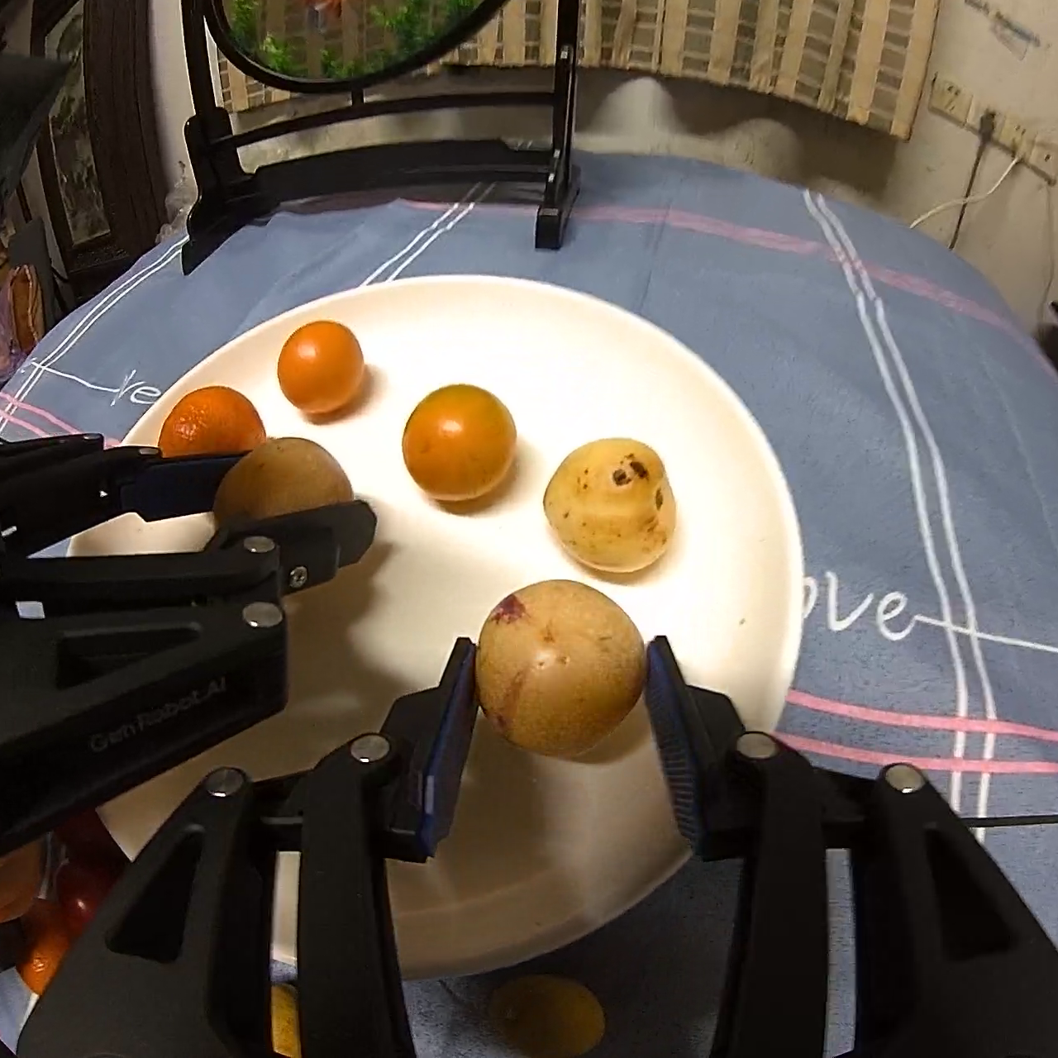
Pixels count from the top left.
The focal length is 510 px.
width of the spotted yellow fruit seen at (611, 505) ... 3.6 centimetres.
